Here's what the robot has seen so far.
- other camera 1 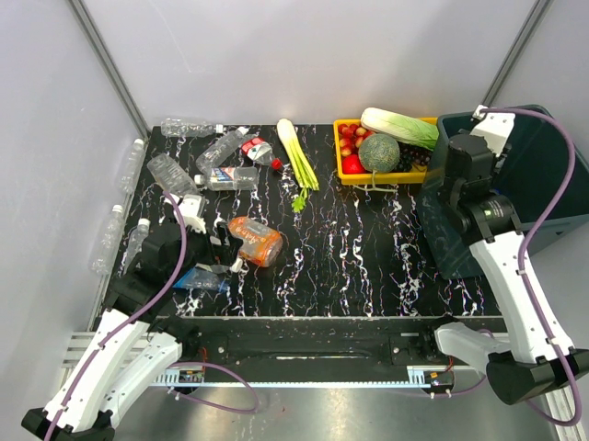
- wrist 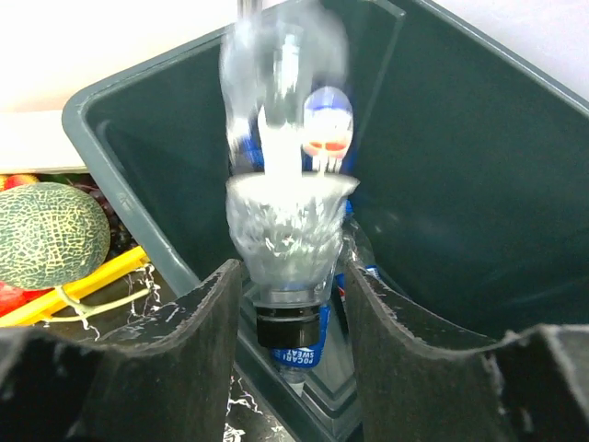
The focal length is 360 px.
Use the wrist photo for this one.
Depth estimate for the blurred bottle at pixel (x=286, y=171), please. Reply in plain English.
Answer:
14.2 centimeters from the camera.
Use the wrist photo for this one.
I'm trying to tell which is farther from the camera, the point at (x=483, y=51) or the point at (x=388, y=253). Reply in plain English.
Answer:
The point at (x=388, y=253), I'd say.
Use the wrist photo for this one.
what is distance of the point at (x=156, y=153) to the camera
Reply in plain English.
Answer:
About 24.7 centimeters.
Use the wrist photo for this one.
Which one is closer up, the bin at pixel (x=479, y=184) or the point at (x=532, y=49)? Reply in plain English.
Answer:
The point at (x=532, y=49) is nearer the lens.
